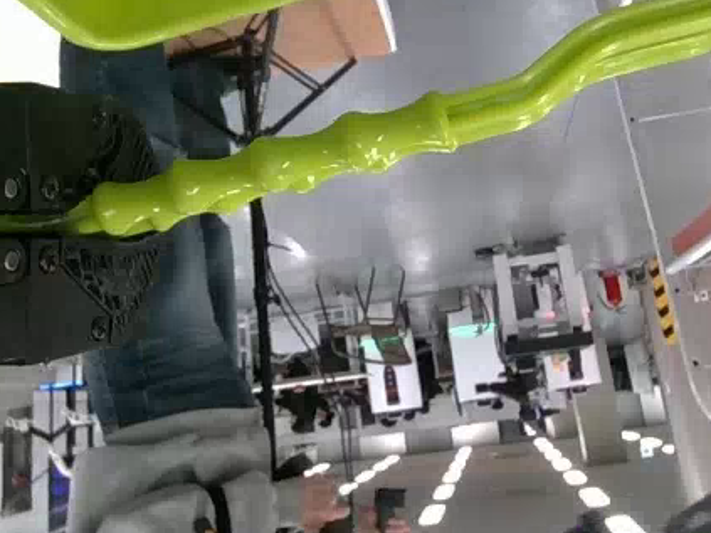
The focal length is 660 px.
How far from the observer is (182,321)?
122.8 cm

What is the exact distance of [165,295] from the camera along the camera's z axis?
1194mm

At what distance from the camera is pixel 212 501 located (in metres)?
1.253

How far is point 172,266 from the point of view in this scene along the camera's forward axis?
3.964 feet

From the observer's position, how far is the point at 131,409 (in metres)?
1.213

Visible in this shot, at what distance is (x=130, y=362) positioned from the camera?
3.924 feet
